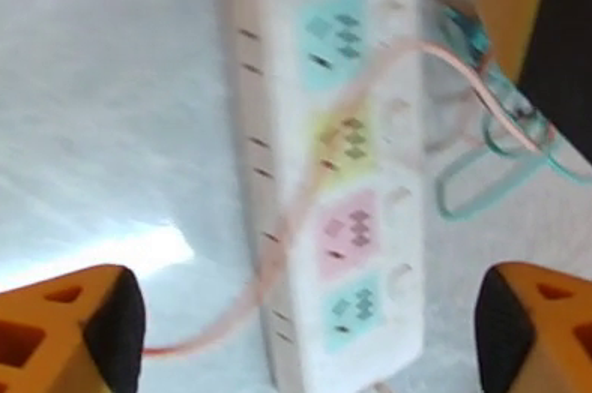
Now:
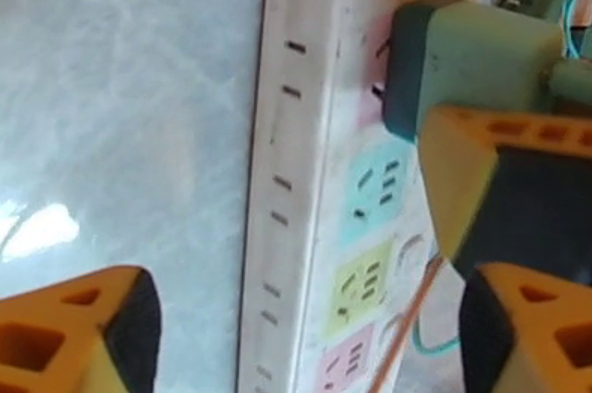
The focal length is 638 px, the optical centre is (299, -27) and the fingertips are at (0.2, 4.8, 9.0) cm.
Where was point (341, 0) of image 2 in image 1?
out of view
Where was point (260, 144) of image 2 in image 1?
[226, 6]
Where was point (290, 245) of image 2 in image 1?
[262, 90]
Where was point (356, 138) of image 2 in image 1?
out of view
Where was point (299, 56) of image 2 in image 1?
out of view
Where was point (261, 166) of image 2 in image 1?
[229, 25]
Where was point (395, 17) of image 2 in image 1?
out of view
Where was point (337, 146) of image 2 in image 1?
out of view
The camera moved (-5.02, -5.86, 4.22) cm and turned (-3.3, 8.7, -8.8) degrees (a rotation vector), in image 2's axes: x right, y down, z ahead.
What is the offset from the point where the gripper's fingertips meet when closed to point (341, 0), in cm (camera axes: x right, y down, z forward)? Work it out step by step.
Same point in image 1: out of view, so can't triangulate
Depth ≈ 16.2 cm
Right of the camera = (x - centre x) × depth / focal length = (341 - 299) × 16.2 / 638 = 1.1 cm
Down from the camera = (y - centre y) × depth / focal length = (0 - (-27)) × 16.2 / 638 = 0.7 cm
From the fingertips = (right, down, depth) - fingertips = (1.1, 0.7, 16.2) - (0.2, 4.8, 9.0) = (0.9, -4.1, 7.2) cm
Between the fingers? no
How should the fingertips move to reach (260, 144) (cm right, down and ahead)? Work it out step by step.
Same point in image 1: (226, 6)
Lens distortion: small
Without the rotation = (226, 6) rotated by (3.3, -8.7, 8.8) degrees = (124, -50)
Shift in y = -50 - 144 = -194 px
Pixels from centre = -50 - (-27) = -23 px
Depth = (focal length × move down - pixels from centre × move ahead) / shift = (638 × (-5.86) - (-23) × 4.22) / (-194) = (-3738.68 - (-97.06)) / (-194) = -3641.62 / (-194) = 18.8 cm
Right of the camera ≈ -1.2 cm
Down from the camera ≈ 5.2 cm
From the fingertips = (right, down, depth) - fingertips = (-1.2, 5.2, 18.8) - (0.2, 4.8, 9.0) = (-1.4, 0.4, 9.8) cm
Between the fingers? no
